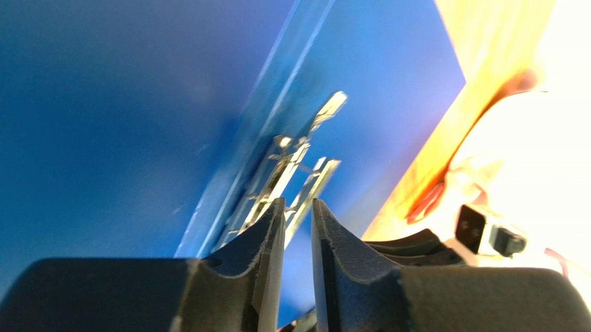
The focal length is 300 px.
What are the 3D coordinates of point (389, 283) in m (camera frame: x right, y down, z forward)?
(0.011, 0.013, 0.035)

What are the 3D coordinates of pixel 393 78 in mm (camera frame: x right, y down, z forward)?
(64, -62, 202)

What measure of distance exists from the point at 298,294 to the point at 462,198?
0.922ft

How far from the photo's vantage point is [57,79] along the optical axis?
81mm

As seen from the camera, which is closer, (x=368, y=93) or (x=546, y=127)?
(x=368, y=93)

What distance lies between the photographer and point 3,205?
8.9 centimetres

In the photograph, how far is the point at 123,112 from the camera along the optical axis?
0.097 m

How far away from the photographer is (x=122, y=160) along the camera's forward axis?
0.349ft

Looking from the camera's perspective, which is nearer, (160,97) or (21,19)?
(21,19)

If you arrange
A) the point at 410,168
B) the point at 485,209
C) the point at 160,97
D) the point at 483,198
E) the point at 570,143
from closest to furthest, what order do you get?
the point at 160,97, the point at 485,209, the point at 410,168, the point at 483,198, the point at 570,143

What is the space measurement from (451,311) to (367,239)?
382mm

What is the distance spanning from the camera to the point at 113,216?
0.384 feet

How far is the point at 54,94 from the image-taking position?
0.082 meters

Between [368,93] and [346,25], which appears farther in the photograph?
[368,93]

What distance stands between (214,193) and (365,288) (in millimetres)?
118

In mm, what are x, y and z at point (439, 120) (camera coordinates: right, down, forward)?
(148, -52, 316)

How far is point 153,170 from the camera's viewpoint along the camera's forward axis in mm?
117

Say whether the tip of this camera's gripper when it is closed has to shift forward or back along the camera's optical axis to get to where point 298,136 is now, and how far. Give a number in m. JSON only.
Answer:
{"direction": "forward", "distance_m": 0.019}

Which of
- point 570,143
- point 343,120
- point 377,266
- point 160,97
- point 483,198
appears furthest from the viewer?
point 570,143

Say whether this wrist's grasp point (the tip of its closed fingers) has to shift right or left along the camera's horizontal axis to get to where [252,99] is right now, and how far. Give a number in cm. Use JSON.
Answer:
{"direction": "left", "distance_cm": 2.0}

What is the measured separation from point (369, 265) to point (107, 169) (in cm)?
9.3

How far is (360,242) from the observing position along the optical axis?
3.58 inches

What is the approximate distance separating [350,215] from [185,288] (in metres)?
0.275

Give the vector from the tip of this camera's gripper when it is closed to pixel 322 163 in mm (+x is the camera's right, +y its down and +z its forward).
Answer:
(16, -22, 52)

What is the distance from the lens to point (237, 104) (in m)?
0.126

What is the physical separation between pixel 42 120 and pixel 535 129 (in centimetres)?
65.2

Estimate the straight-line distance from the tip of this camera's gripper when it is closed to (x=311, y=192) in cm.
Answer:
6.0
